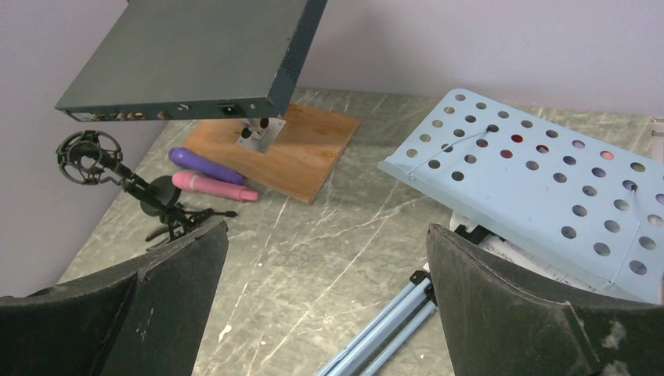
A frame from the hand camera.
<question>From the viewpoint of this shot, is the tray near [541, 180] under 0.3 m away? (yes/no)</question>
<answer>no</answer>
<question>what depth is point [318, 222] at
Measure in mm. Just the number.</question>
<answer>668</answer>
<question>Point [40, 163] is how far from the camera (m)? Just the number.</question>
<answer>0.754</answer>
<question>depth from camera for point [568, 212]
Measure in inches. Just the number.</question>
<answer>19.4</answer>
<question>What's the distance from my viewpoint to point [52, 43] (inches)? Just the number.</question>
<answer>28.8</answer>
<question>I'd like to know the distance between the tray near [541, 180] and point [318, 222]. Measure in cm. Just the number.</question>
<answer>39.2</answer>
